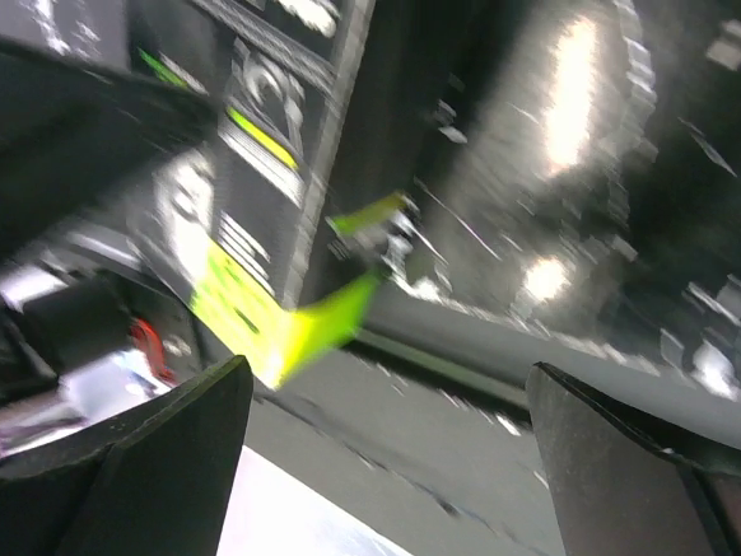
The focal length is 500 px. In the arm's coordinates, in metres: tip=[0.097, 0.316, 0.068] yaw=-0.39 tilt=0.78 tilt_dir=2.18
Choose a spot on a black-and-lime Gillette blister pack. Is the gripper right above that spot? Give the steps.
Black-and-lime Gillette blister pack: pixel (265, 225)
Going straight down, the gripper lands at: (482, 307)
Offset right in the picture: about -0.053 m
Offset up in the picture: about 0.036 m
Picture right, in the arm's axes = (cos(yaw), sin(yaw)) = (cos(-0.39), sin(-0.39)) = (0.925, -0.380)
Picture up, in the arm's axes = (-sin(yaw), cos(yaw)) = (0.380, 0.925)
Move = offset right * picture right + offset up * picture up = -0.053 * (0.925, -0.380) + 0.036 * (0.380, 0.925) = (-0.035, 0.053) m
New position = tip + move = (0.097, 0.316) + (-0.035, 0.053) = (0.062, 0.369) m
Length of the move = sqrt((-0.035)^2 + 0.053^2) = 0.064 m
Lined up (within 0.02 m)? 0.064 >= 0.02, so no
